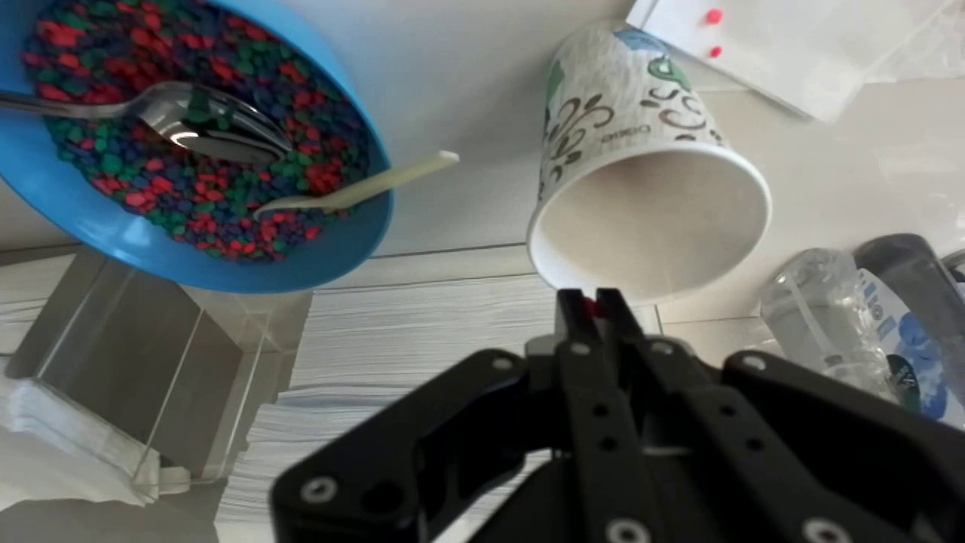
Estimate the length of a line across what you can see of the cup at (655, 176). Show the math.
Real size ≈ 10.4 cm
Opposite edges: (638, 304), (671, 58)
Size in pixels = √((671 - 638)² + (304 - 58)²) = 248 px
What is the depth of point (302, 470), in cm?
8.8
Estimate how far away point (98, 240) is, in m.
0.28
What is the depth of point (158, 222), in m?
0.29
